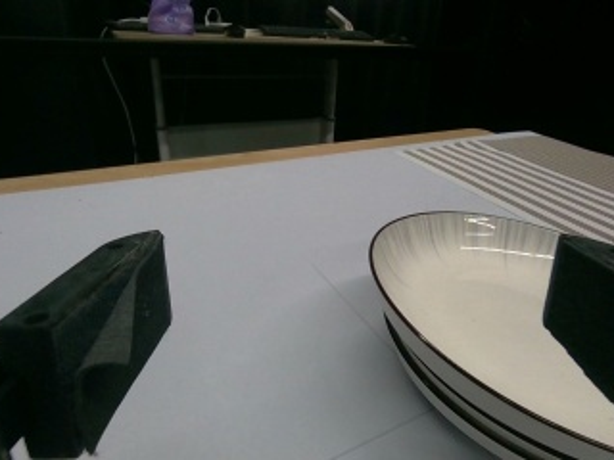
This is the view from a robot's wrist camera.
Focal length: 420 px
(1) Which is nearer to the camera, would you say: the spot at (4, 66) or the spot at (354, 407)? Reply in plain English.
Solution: The spot at (354, 407) is in front.
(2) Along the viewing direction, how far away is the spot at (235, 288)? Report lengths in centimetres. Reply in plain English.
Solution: About 27.8cm.
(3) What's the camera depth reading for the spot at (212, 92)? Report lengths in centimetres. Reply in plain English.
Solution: Maybe 169.9cm.
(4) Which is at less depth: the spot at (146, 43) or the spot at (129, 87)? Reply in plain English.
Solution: The nearer one is the spot at (146, 43).
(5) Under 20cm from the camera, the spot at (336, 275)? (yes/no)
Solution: No.
